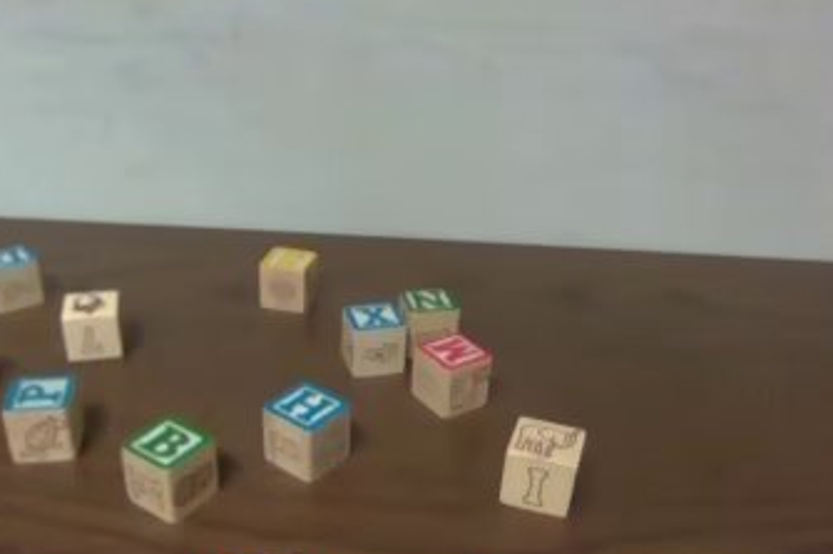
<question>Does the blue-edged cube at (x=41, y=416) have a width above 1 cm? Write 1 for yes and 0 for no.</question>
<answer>1</answer>
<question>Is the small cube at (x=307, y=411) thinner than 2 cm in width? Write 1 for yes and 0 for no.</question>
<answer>0</answer>
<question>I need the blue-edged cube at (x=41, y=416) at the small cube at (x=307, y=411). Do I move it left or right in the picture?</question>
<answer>Right</answer>
